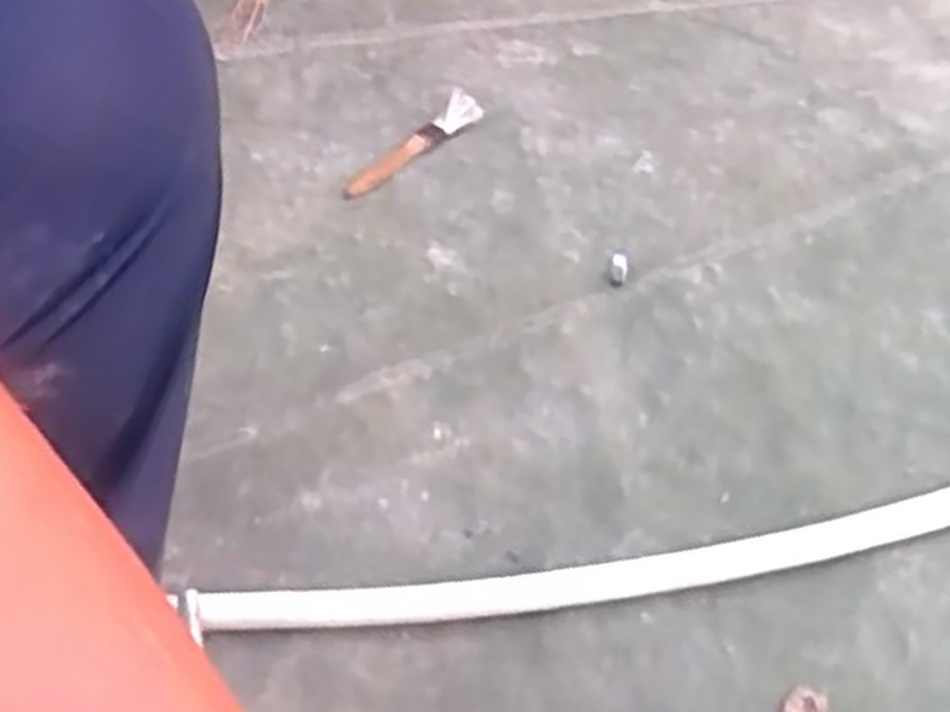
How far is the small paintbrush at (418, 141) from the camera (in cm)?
100.3
